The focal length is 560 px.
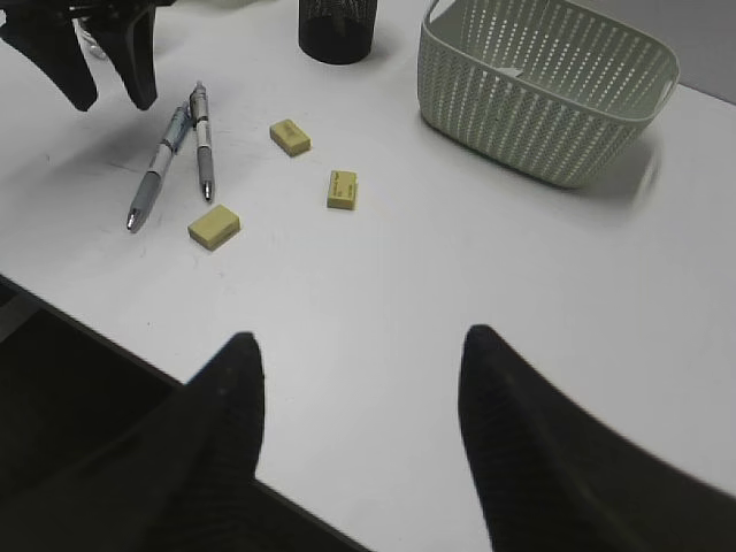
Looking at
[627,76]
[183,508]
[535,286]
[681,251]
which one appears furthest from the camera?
[627,76]

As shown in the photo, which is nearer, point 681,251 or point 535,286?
point 535,286

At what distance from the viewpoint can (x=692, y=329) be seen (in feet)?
1.376

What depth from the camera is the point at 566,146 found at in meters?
0.456

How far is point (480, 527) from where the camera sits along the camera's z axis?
1.049 ft

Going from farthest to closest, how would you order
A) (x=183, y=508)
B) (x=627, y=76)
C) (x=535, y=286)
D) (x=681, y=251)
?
(x=627, y=76)
(x=681, y=251)
(x=535, y=286)
(x=183, y=508)

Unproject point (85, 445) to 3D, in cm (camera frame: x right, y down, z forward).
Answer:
(-52.7, 35.2, 105.2)

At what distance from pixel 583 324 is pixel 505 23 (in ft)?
1.044

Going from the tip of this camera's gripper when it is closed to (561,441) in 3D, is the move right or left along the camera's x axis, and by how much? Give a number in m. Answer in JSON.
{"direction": "right", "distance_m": 0.027}

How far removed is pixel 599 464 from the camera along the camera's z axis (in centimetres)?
7.2

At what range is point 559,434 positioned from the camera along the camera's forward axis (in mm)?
80

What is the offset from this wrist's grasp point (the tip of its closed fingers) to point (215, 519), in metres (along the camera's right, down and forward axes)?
(-0.022, 0.014, -0.035)

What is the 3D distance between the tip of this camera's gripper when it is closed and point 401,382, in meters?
0.254

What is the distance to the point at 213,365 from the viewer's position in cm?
10.0

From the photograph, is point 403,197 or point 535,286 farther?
point 403,197

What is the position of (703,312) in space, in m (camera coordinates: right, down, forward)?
(0.251, 0.043, 0.430)

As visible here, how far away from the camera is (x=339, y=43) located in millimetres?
560

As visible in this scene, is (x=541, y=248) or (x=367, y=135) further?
(x=367, y=135)

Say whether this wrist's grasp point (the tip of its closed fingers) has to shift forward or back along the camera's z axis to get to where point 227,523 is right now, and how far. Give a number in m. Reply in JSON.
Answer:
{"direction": "back", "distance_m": 0.028}

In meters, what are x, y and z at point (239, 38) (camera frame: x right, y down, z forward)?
(-0.134, -0.222, 0.581)

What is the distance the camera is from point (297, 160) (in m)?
0.483

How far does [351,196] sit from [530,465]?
1.242 ft

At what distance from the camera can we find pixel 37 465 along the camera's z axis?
102.2 centimetres

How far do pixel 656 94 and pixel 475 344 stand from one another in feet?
1.516

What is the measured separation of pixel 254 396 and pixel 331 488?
0.784ft

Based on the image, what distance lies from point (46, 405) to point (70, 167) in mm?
825

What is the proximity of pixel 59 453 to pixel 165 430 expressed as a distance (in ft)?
3.765
